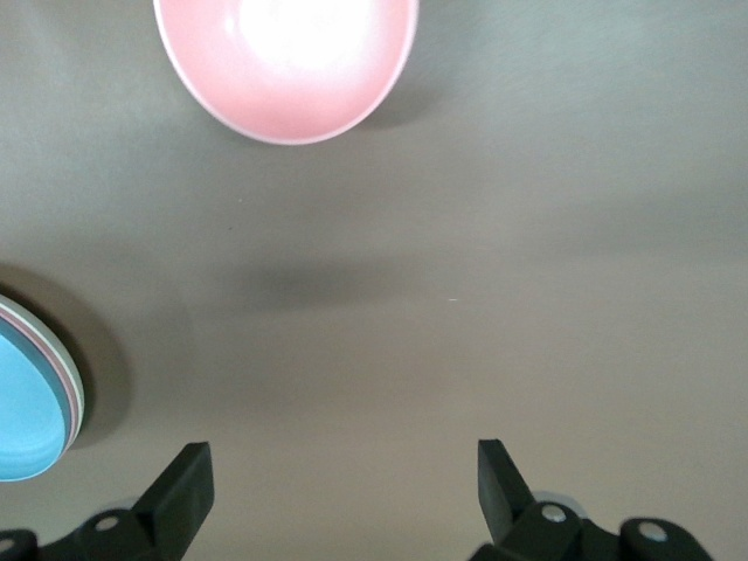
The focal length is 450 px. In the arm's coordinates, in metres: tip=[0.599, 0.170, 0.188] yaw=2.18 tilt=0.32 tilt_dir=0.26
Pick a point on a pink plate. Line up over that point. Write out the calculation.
Pink plate: at (286, 70)
Going straight down, the gripper lands at: (387, 260)
Offset right in the image ~ -0.063 m
Offset up in the image ~ 0.130 m
Image right, in the arm's axes = (cos(yaw), sin(yaw)) = (cos(2.18), sin(2.18)) = (-0.572, 0.820)
Image up, in the arm's axes = (-sin(yaw), cos(yaw)) = (-0.820, -0.572)
Move = offset right * image right + offset up * image up = -0.063 * (-0.572, 0.820) + 0.130 * (-0.820, -0.572) = (-0.071, -0.126) m
Goal = tip + move = (0.599, 0.170) + (-0.071, -0.126) = (0.528, 0.044) m
Distance to move = sqrt((-0.071)**2 + (-0.126)**2) = 0.145 m
Already lined up (within 0.02 m)? 0.145 >= 0.02, so no
